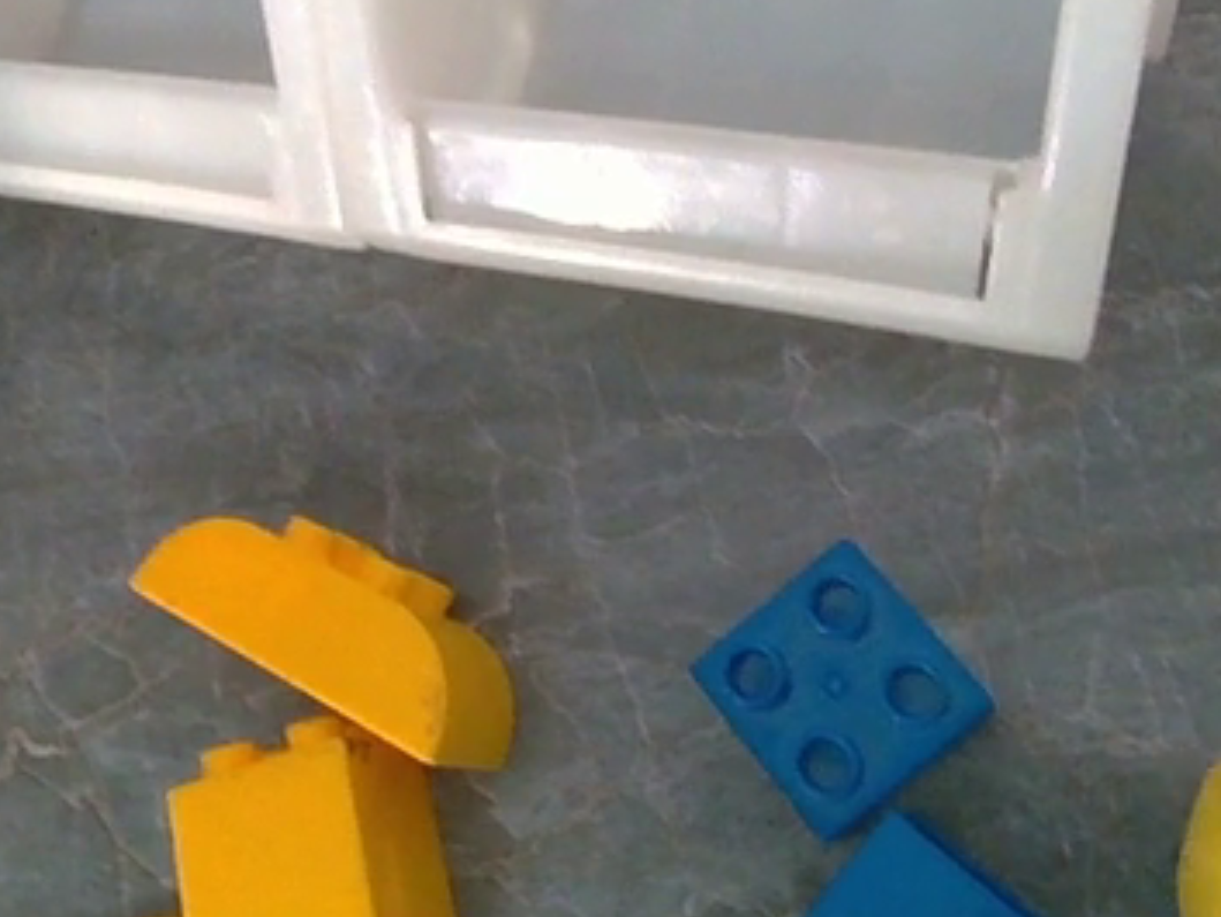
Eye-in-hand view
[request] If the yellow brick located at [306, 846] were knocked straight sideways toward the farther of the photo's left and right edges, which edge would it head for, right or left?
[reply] Right
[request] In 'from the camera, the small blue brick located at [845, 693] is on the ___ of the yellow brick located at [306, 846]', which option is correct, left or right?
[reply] Right
